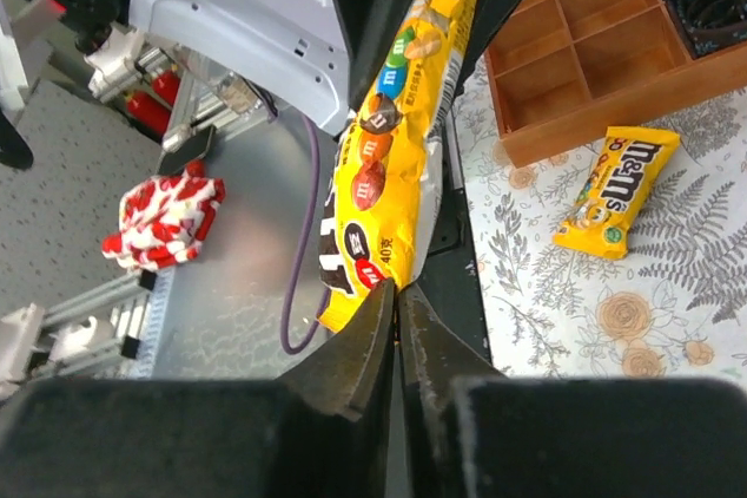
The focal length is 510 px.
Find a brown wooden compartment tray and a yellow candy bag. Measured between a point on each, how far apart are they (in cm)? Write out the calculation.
Brown wooden compartment tray: at (594, 67), depth ≈ 51.3 cm
Yellow candy bag: at (639, 146), depth ≈ 44.2 cm
Offset across the image ≈ 9.2 cm
Depth offset = 51.3 - 44.2 = 7.1 cm
Straight-line distance = √(offset across the image² + depth offset²) = √(9.2² + 7.1²) = 11.6 cm
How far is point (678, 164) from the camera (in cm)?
43.9
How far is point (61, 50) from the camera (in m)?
2.416
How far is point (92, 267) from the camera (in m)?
2.076
